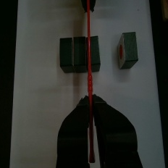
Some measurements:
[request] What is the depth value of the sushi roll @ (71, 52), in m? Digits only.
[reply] 0.181
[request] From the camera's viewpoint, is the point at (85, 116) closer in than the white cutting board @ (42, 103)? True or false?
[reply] true
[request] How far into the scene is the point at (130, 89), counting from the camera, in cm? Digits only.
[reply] 20.4
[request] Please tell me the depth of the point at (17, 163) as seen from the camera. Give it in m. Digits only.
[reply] 0.200
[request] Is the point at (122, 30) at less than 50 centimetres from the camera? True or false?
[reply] true
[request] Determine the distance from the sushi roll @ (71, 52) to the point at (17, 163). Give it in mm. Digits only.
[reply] 177
